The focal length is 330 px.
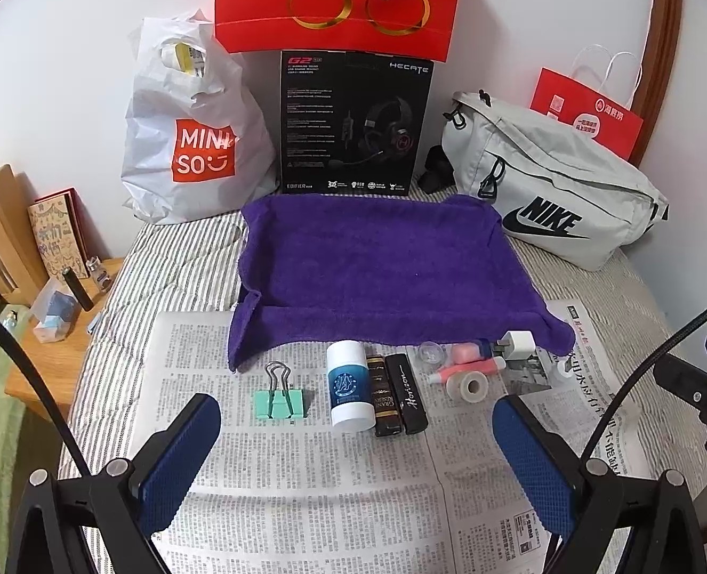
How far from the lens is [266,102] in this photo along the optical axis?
0.433 m

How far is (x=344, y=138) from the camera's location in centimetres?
45.1

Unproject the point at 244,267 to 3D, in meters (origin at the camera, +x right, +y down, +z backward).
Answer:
(-0.115, -0.021, -0.335)

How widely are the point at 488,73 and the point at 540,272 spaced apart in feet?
1.208

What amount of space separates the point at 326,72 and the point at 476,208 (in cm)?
29.3

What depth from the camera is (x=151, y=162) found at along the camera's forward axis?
1.190 feet

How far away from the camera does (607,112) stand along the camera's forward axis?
407mm

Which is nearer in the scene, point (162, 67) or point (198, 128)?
point (162, 67)

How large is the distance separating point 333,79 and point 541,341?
0.427 metres

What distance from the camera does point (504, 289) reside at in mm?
391

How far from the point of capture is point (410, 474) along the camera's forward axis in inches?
9.18

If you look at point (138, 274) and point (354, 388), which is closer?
point (354, 388)

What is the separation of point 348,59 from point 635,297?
1.982ft

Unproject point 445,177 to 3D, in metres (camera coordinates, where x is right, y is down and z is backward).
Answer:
(0.167, -0.202, -0.560)

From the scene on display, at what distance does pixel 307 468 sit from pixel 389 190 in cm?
43.3

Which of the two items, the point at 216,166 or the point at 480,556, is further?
the point at 216,166

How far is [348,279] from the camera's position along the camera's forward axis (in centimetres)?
38.1

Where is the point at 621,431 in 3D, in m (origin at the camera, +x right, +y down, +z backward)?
(0.304, 0.159, -0.249)

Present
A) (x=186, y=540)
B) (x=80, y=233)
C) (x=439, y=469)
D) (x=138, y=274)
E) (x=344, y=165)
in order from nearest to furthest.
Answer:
(x=186, y=540), (x=439, y=469), (x=138, y=274), (x=344, y=165), (x=80, y=233)

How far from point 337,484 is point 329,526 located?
0.037 meters

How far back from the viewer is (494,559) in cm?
17.7

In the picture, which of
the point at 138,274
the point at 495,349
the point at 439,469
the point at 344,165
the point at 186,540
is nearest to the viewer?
the point at 186,540

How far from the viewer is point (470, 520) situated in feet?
0.662
